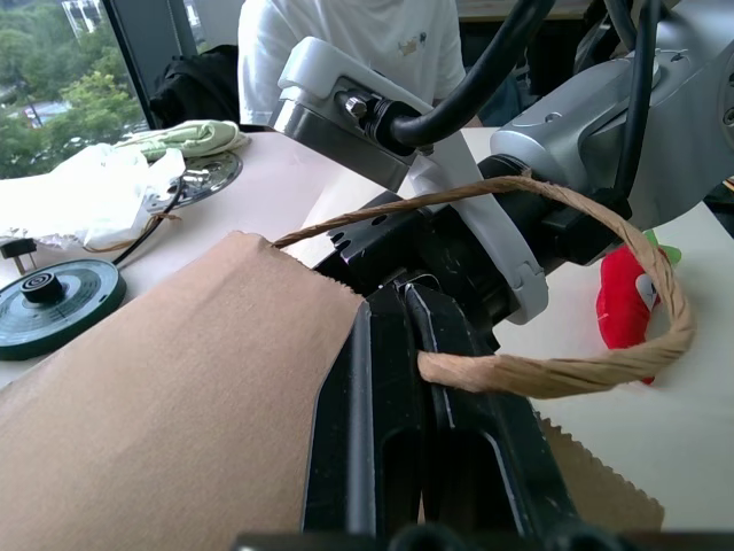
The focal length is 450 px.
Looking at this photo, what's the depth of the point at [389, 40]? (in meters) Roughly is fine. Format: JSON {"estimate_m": 0.80}
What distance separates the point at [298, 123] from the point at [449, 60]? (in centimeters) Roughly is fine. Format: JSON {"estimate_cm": 85}
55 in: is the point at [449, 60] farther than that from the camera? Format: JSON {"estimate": false}
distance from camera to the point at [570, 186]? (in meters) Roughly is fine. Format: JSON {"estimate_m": 0.16}
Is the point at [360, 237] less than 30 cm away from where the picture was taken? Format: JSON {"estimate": true}
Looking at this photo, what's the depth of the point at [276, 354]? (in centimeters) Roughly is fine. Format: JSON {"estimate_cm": 11}
